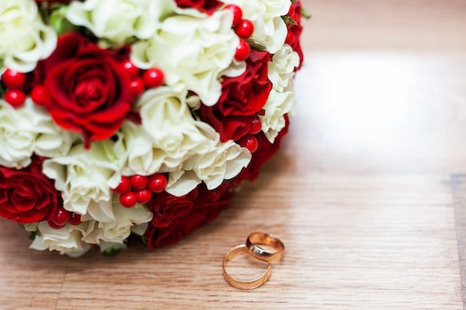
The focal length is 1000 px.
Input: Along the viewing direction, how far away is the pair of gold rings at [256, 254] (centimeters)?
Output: about 46.5 centimeters
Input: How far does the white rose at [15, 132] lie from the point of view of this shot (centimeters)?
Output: about 39.3 centimeters
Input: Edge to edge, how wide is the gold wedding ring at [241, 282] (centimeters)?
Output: about 2.1 centimeters
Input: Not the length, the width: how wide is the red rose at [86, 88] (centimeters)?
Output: about 4.3 centimeters
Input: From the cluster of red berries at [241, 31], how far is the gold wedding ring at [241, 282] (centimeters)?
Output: about 11.9 centimeters
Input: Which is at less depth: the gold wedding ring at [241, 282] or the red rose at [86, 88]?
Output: the red rose
